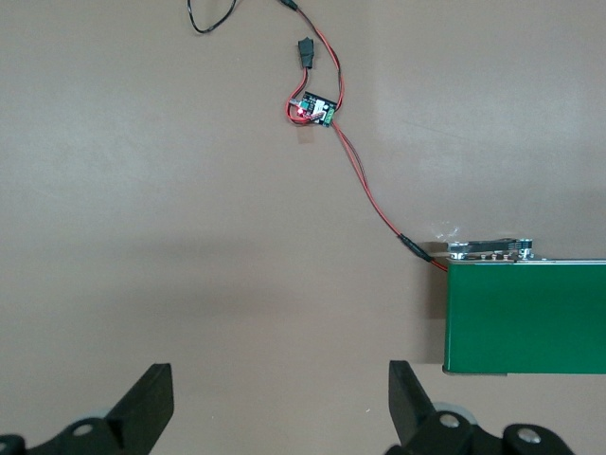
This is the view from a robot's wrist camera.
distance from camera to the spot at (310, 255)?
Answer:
551 mm
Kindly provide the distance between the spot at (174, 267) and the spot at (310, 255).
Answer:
209 mm
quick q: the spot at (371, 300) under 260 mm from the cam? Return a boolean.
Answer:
false
